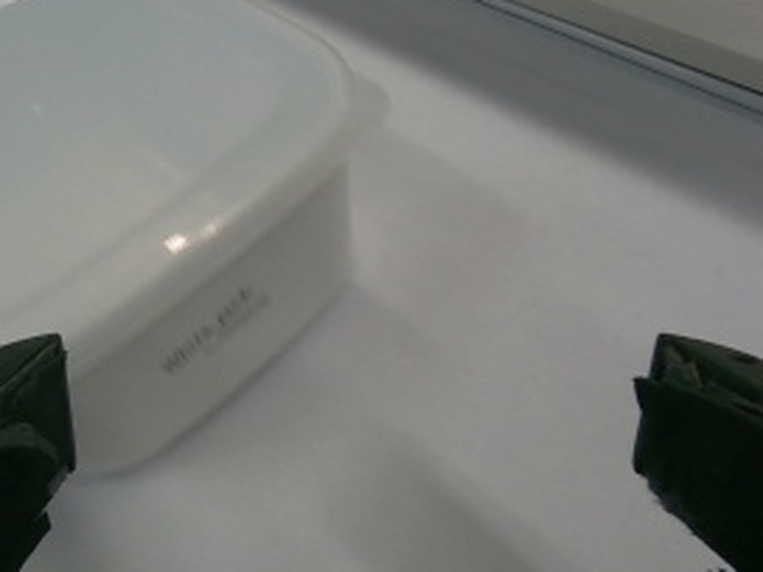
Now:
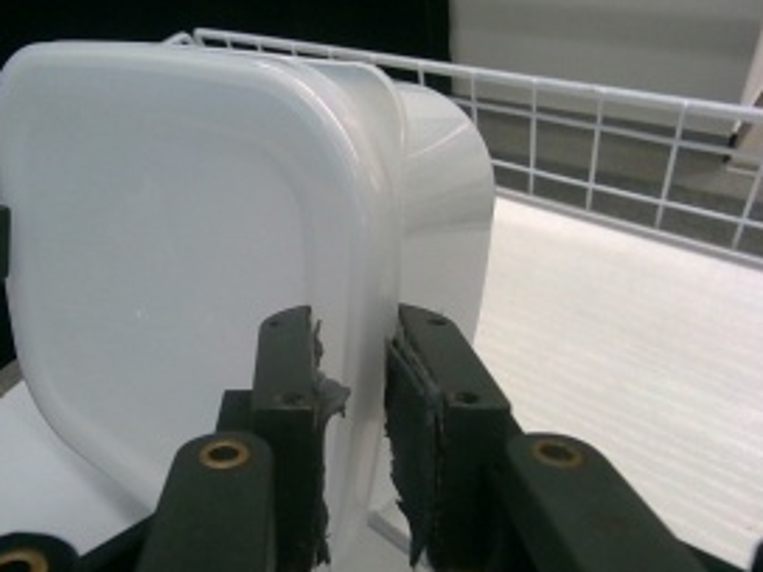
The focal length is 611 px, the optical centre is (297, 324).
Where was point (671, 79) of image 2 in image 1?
out of view
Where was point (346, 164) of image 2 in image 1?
out of view
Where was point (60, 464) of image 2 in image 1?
out of view
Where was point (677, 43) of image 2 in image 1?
out of view
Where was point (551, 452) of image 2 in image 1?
on the gripper
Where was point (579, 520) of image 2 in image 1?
on the gripper
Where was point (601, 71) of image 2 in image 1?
out of view
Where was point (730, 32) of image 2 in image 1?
out of view
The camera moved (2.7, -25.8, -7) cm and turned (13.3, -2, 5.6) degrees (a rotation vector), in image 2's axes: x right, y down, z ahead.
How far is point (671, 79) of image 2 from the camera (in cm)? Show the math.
Match in image 1: out of view, so can't triangulate
Depth by eye ≈ 150.6 cm
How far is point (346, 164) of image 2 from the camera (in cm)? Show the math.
Match in image 1: out of view, so can't triangulate
Depth by eye ≈ 10.2 cm
